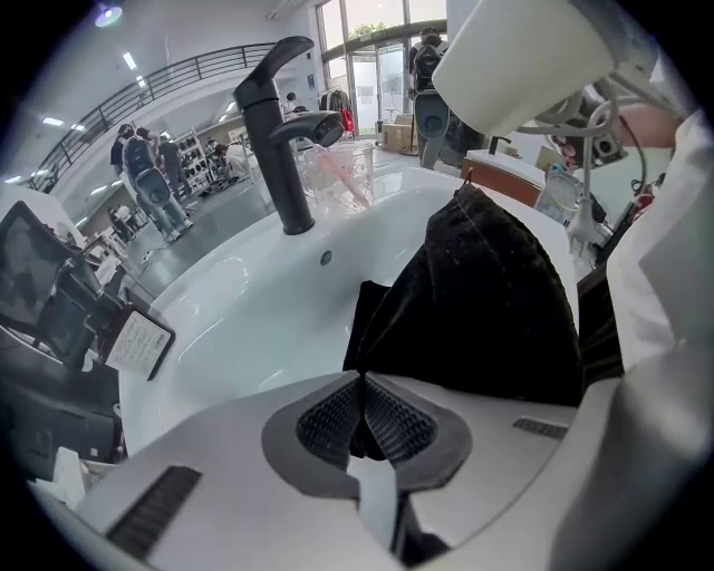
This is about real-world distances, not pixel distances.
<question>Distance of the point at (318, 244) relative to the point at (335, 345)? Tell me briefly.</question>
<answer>Just about 14 centimeters.</answer>
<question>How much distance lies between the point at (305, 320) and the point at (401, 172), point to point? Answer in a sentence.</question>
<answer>I get 36 centimeters.</answer>
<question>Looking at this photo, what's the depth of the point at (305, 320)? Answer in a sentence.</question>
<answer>Its depth is about 22 centimeters.</answer>
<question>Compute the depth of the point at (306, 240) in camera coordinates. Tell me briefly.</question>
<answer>Approximately 20 centimeters.</answer>
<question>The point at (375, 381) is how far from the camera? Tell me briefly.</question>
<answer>Estimated at 9 centimeters.</answer>
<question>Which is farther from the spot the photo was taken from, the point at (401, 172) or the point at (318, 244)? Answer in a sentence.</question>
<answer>The point at (401, 172) is the more distant one.</answer>
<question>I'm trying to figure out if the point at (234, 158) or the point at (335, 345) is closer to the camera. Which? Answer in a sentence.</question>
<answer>The closer one is the point at (335, 345).</answer>
